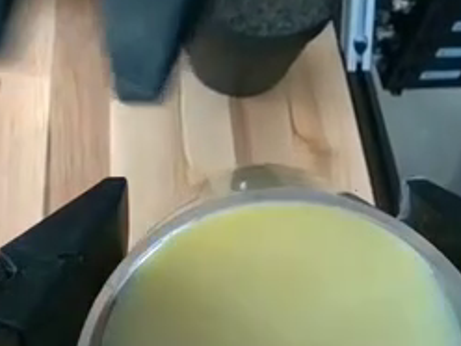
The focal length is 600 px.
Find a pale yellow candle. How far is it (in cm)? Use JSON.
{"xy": [283, 339], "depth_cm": 6.9}
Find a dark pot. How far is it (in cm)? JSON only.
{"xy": [240, 54], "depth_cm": 39.7}
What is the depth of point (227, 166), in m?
0.431
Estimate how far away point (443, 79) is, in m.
0.690
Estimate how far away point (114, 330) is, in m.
0.071
